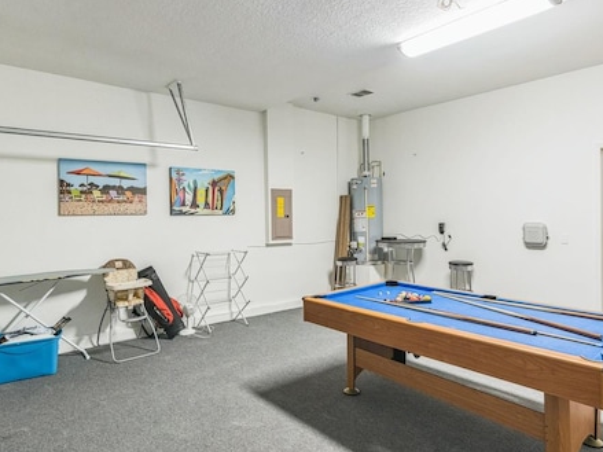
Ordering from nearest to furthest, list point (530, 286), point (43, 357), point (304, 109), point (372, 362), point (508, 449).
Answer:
point (508, 449)
point (372, 362)
point (43, 357)
point (530, 286)
point (304, 109)

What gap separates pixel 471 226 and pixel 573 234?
1227 mm

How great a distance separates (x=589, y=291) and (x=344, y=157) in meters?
3.95

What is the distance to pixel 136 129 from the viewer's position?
4.78 m

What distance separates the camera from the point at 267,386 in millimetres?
3329

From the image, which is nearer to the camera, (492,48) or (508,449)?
(508,449)

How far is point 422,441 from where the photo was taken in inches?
97.4

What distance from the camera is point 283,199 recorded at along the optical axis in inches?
236

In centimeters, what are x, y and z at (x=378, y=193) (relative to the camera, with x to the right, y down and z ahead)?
(127, -55, 650)

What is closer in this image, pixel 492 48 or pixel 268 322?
pixel 492 48

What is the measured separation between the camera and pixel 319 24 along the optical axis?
314cm

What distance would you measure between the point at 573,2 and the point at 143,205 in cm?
462

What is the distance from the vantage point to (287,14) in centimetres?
299

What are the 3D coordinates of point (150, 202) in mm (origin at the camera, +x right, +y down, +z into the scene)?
(-1849, -290, 4875)

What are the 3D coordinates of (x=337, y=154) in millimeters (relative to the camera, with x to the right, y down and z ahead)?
(609, -1220, 6712)

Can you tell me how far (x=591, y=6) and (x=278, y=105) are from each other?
3651mm

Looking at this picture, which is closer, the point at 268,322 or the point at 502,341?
the point at 502,341

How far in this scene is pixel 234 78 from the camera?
4.41 metres

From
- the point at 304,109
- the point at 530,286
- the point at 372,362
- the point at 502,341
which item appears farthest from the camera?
the point at 304,109

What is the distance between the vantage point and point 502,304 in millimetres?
2935

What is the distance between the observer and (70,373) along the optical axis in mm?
3708

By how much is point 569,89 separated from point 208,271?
4.97 metres

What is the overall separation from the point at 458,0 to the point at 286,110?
3.49 meters
